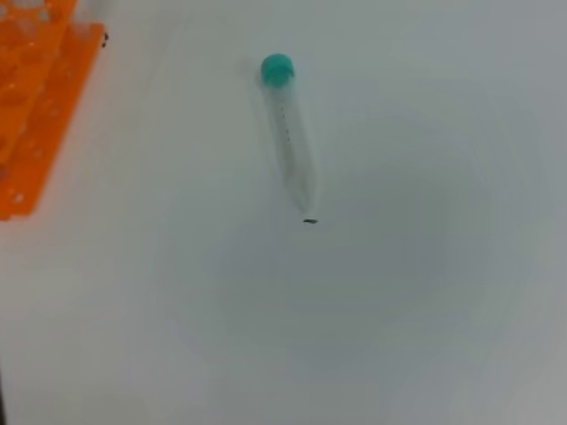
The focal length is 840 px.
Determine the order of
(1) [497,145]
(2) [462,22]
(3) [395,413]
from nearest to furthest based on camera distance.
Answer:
(3) [395,413], (1) [497,145], (2) [462,22]

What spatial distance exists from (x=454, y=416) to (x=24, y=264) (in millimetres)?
241

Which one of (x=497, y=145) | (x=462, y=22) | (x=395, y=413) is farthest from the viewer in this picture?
(x=462, y=22)

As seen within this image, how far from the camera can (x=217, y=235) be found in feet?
1.543

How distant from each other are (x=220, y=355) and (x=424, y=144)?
0.180 metres

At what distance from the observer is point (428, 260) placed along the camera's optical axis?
45.2 centimetres

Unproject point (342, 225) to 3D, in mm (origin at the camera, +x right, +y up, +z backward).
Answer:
(33, -7, -469)

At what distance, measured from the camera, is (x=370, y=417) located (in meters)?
0.400

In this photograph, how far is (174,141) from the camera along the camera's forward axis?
1.691ft

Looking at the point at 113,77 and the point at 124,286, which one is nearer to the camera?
the point at 124,286

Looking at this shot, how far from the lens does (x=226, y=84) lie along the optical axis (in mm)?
544

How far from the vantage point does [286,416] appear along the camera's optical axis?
1.323ft

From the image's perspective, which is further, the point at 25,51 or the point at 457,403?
the point at 25,51

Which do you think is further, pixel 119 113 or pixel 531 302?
pixel 119 113

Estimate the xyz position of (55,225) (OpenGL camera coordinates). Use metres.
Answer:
(-0.129, -0.007, -0.480)

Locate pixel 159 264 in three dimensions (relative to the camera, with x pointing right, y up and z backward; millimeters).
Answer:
(-67, -28, -460)

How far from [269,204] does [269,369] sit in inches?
4.03

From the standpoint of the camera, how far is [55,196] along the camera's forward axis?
1.617 feet

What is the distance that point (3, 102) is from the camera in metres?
0.478

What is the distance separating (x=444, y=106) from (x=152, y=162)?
18.4 centimetres

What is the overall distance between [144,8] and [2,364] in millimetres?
280

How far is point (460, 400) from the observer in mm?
403

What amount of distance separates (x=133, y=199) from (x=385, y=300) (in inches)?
6.23
